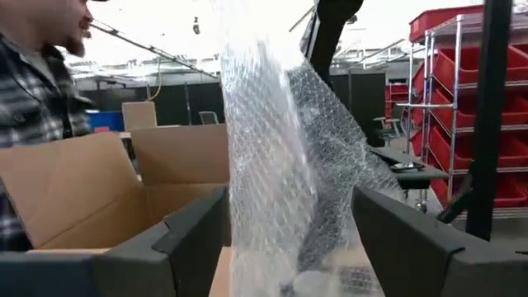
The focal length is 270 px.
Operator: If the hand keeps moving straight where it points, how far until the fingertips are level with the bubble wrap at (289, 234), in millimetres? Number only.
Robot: 10
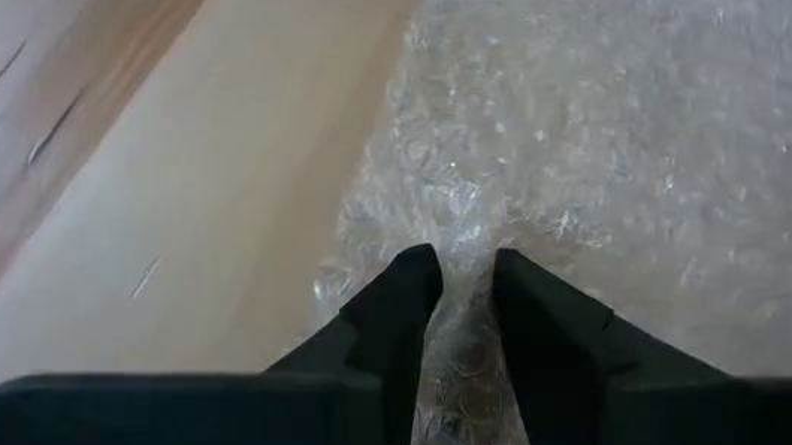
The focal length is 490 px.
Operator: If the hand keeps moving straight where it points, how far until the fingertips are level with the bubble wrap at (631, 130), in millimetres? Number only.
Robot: 12
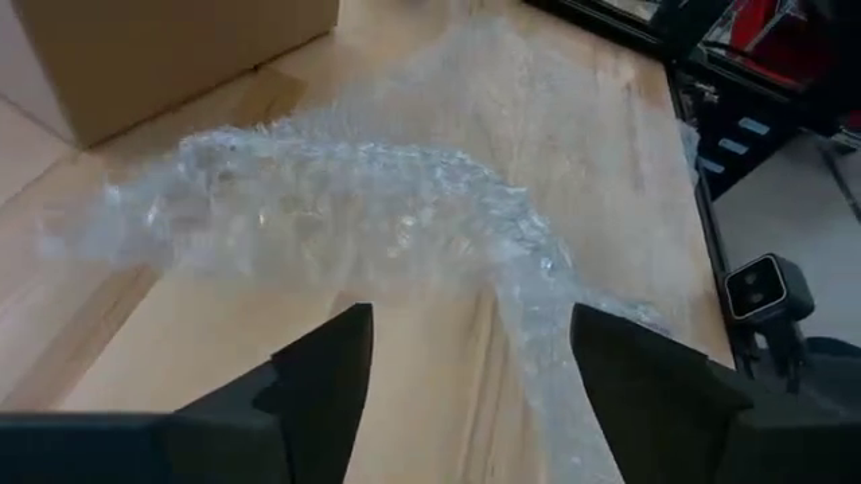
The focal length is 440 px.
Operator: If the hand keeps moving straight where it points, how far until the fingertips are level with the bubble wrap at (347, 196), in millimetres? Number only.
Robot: 209
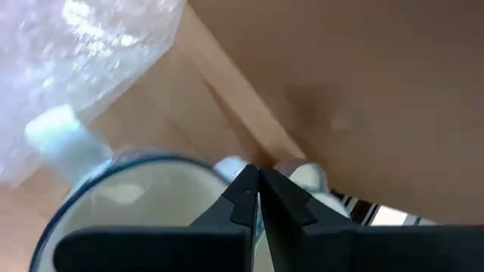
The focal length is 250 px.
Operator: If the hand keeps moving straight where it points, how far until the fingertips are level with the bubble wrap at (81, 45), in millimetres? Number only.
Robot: 82
